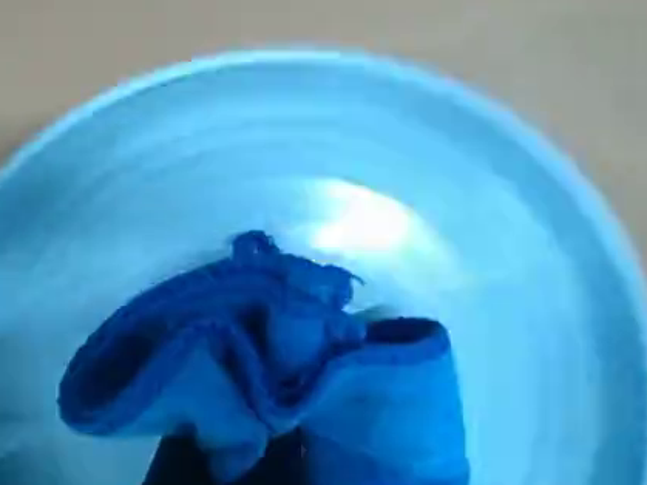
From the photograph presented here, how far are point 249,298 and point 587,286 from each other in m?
0.090

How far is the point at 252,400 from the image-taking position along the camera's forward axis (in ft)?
0.418

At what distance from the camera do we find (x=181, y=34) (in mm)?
159

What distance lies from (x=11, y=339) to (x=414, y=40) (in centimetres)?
13.5

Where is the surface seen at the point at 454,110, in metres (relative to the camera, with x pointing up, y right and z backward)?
(0.032, 0.031, -0.149)

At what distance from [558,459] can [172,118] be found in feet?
0.467

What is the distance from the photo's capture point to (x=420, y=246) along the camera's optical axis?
0.167 meters

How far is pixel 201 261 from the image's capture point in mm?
160

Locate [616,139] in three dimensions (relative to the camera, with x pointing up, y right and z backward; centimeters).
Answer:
(2.9, 8.3, -17.9)

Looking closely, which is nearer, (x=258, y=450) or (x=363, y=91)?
(x=258, y=450)

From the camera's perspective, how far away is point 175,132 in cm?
14.7

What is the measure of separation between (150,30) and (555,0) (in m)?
0.111

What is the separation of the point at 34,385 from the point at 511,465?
0.138 meters

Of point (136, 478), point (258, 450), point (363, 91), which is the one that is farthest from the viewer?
point (136, 478)

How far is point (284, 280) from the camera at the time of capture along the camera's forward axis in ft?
0.469

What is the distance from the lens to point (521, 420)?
0.176 m

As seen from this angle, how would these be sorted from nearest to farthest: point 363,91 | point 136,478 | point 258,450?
point 258,450
point 363,91
point 136,478

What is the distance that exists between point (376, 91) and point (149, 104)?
2.16 inches

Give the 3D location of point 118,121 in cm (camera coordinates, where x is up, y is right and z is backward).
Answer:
(2.9, -4.9, -14.0)

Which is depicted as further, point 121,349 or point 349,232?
point 349,232

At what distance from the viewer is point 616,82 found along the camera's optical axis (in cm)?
17.7

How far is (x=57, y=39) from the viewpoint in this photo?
155mm
